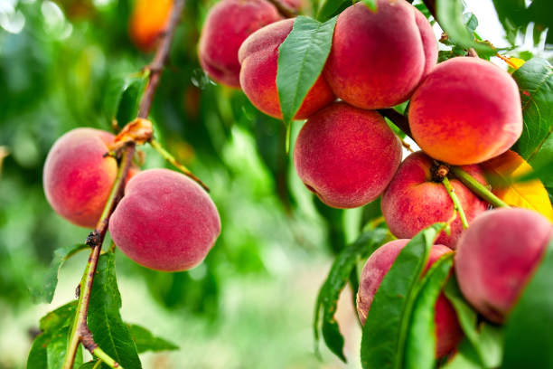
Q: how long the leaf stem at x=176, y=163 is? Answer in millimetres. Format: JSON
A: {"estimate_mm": 54}
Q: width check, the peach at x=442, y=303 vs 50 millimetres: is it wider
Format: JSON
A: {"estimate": true}
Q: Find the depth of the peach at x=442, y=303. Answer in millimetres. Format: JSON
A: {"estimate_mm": 348}
